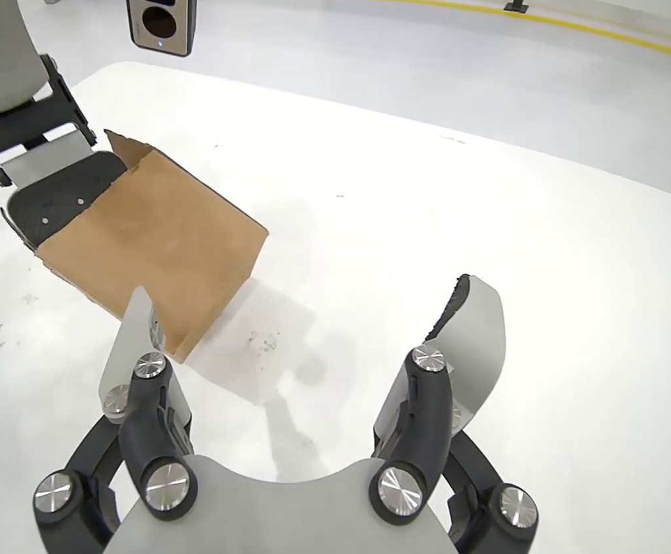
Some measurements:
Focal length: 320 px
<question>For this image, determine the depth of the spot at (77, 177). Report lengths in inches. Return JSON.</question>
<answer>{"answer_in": 5.5}</answer>
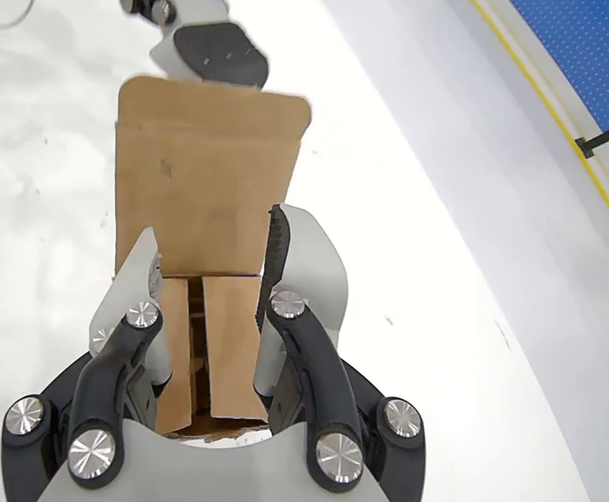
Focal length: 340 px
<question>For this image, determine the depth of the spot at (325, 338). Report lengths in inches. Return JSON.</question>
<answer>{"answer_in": 3.3}</answer>
